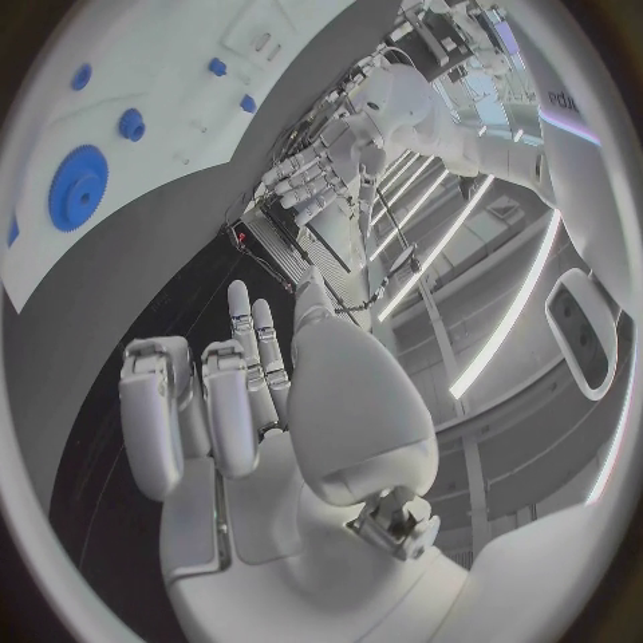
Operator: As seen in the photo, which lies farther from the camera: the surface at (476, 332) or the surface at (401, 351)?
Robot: surface at (401, 351)
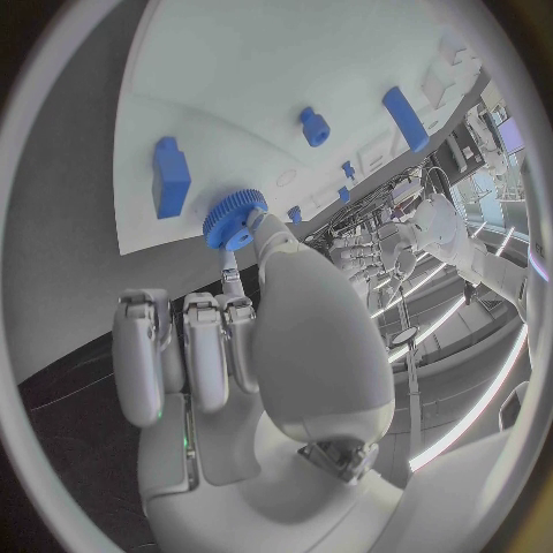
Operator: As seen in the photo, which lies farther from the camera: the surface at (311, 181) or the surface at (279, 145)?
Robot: surface at (311, 181)
